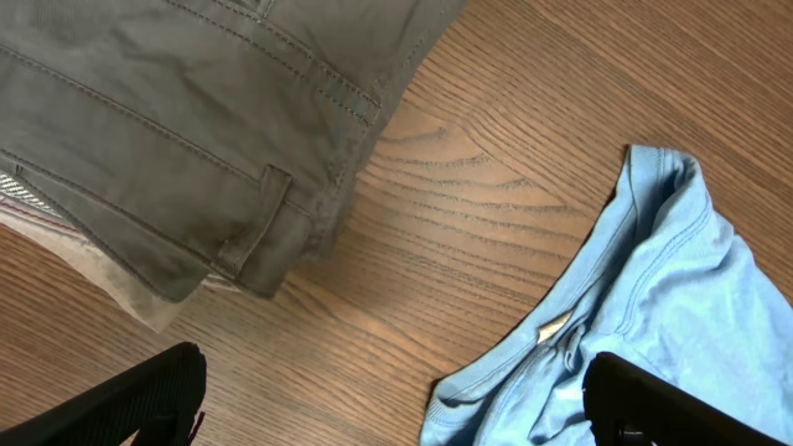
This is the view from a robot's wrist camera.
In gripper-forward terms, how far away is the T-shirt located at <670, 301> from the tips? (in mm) 138 millimeters
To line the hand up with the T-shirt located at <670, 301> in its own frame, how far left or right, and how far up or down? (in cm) right: 17.5 centimeters and down: 8.5 centimeters
